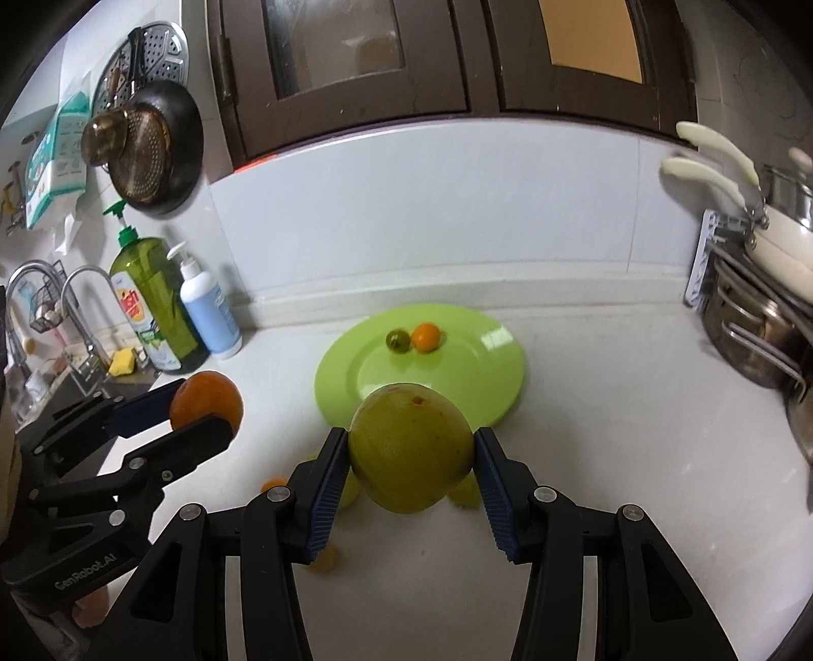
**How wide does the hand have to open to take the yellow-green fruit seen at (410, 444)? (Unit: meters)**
About 0.044 meters, judging by the image.

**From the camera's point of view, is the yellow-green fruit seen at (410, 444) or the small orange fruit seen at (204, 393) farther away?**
Looks like the small orange fruit.

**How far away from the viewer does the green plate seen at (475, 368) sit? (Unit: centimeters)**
The green plate seen at (475, 368) sits about 32.8 centimeters away.

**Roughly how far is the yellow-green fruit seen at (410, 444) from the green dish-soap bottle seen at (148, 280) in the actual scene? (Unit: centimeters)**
It's about 44.8 centimeters.

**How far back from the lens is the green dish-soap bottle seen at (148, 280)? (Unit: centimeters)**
That's 31.8 centimeters.

